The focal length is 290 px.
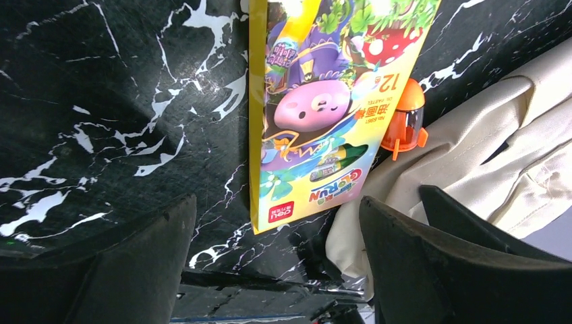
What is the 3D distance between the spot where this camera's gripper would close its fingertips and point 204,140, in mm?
50

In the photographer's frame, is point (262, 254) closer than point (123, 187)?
No

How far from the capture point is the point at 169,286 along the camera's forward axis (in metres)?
0.113

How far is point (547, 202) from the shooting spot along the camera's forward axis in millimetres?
265

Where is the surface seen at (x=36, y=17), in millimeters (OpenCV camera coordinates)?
(-79, -48, 94)

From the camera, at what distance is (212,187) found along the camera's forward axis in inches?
7.33

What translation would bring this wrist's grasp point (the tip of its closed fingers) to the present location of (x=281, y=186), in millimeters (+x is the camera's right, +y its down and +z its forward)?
(3, -4, 35)

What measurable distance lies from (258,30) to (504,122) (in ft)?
0.715

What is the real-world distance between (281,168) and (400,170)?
0.116m

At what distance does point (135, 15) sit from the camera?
10.4cm

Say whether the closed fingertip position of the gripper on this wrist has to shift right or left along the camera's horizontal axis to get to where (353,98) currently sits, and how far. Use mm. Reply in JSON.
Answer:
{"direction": "right", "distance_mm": 41}

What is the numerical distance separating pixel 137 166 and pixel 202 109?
1.82 inches

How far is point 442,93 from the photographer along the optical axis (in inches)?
8.71

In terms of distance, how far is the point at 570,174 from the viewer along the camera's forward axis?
0.252 meters

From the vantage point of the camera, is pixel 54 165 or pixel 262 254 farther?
pixel 262 254

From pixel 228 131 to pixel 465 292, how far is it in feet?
0.419

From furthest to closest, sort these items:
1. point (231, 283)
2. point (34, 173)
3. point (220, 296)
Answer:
point (220, 296), point (231, 283), point (34, 173)

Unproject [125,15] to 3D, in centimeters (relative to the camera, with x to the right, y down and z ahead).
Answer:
(-5.6, -5.4, 10.3)

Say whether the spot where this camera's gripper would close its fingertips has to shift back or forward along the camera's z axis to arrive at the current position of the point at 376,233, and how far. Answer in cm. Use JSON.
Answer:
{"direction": "back", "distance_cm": 2.8}

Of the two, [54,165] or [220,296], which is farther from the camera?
[220,296]

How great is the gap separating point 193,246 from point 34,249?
3.80 inches

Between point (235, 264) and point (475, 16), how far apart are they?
266 mm

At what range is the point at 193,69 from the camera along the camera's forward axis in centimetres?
12.7

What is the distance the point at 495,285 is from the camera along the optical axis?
5.5 cm

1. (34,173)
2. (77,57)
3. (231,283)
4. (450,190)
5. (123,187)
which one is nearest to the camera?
(77,57)

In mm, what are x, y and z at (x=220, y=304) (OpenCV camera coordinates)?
(-69, 162, 336)

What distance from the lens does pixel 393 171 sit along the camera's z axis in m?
0.237
